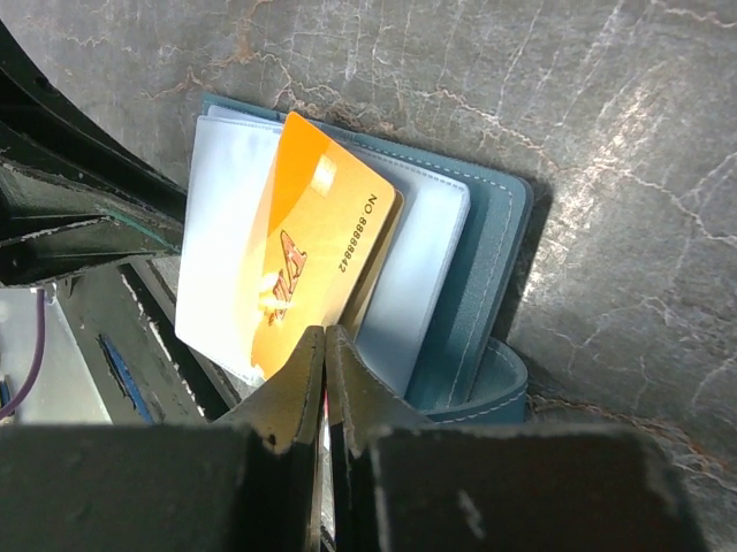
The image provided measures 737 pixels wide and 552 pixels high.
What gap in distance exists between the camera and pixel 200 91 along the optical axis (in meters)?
0.222

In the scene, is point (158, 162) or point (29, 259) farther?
point (158, 162)

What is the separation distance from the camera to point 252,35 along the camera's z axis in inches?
7.52

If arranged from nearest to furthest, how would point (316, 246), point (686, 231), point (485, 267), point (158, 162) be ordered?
point (686, 231) < point (485, 267) < point (316, 246) < point (158, 162)

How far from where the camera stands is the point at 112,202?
18.4cm

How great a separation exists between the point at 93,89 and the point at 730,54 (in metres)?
0.347

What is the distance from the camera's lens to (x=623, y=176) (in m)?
0.107

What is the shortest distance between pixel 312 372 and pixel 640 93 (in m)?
0.087

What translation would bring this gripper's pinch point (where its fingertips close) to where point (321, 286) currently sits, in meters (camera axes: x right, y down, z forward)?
(-0.001, -0.014, 0.001)

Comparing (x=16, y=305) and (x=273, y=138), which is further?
(x=16, y=305)

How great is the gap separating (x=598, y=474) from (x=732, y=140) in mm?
88

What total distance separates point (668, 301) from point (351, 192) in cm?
7.9

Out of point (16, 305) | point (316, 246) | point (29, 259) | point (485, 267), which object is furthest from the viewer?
point (16, 305)

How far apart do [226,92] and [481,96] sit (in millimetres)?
125

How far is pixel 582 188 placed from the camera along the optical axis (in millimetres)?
113

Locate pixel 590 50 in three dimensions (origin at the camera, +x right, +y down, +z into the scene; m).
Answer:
(0.047, -0.048, 0.109)

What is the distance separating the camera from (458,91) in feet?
0.431

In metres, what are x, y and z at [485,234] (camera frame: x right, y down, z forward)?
(0.028, -0.010, 0.125)

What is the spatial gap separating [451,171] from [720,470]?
0.085m

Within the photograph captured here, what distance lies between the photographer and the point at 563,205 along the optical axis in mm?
116

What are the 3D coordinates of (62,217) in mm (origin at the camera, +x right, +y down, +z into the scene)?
(-121, -23, 188)

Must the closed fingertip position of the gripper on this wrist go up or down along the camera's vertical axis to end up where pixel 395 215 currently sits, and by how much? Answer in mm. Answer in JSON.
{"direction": "up", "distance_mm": 34}

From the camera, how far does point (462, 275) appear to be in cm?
12.9

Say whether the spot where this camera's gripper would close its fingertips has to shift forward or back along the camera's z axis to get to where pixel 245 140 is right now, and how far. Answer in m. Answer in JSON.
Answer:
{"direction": "forward", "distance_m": 0.027}

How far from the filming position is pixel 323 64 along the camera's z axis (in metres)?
0.166

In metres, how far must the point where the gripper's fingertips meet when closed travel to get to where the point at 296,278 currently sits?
0.022
